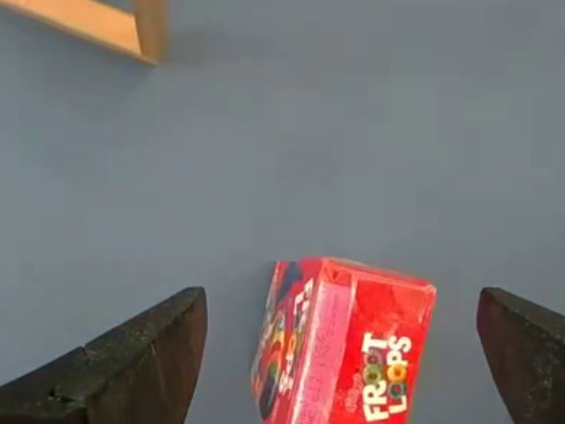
The distance from the camera to point 304,249 is 277 mm.
Measured from the camera, the farther of point 433,206 and point 347,352 is point 433,206.
Point 382,21 appears at a camera distance of 309 mm.
The camera is separated from point 95,371 by 67 mm.
The depth of point 346,337 is 159 mm.
The picture puts point 195,209 at a depth of 268 mm.
